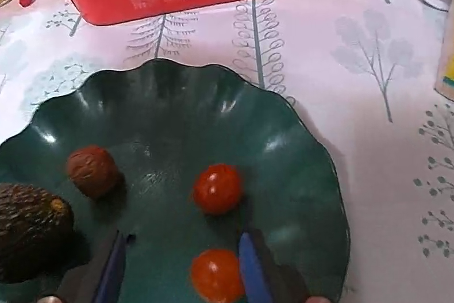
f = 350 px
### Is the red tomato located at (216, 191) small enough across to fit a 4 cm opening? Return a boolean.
True

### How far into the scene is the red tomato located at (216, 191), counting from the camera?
18.5 cm.

